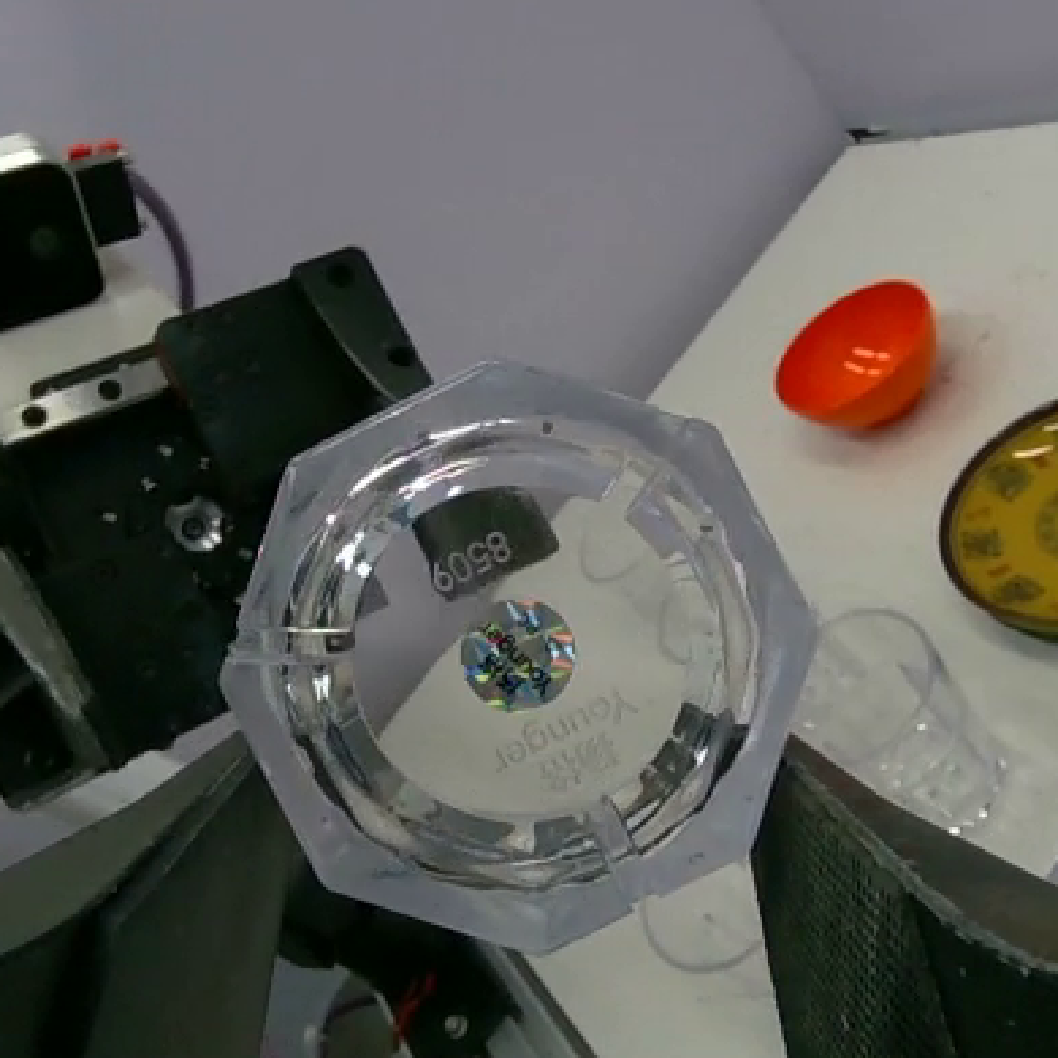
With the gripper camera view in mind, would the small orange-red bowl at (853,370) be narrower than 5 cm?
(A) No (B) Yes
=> A
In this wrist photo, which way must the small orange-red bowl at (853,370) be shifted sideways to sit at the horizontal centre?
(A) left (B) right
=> A
